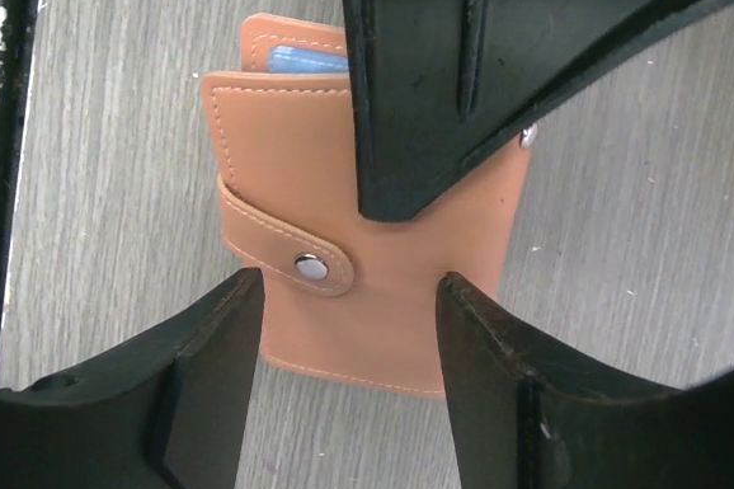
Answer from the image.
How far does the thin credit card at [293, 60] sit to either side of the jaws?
1.1 cm to the left
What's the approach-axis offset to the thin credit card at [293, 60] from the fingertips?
2.8 cm
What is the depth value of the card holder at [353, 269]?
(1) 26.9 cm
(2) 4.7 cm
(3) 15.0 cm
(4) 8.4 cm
(3)
